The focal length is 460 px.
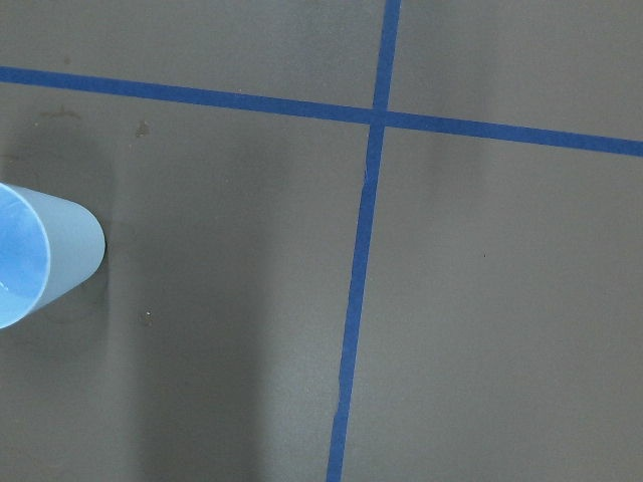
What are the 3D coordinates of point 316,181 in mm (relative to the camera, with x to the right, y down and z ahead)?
(-3, -39, 308)

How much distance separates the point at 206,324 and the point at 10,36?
0.229 meters

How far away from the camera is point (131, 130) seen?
306 mm

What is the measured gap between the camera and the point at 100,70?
30.4 centimetres

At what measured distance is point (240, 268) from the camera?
1.024 feet

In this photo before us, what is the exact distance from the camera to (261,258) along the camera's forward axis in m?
0.312

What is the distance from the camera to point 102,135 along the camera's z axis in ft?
1.005

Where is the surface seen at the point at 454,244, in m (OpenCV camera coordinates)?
(0.089, 0.003, 0.312)

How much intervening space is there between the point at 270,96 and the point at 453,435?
262 millimetres

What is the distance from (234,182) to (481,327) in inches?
7.63

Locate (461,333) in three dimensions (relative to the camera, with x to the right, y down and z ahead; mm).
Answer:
(95, 65, 316)

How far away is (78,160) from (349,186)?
180 millimetres

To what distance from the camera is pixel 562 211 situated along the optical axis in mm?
311

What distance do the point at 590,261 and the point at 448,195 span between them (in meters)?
0.107

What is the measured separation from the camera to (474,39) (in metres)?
0.303

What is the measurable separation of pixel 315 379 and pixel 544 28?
0.278 meters

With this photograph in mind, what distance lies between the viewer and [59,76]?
0.304 m

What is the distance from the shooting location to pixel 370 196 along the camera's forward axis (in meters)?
0.309
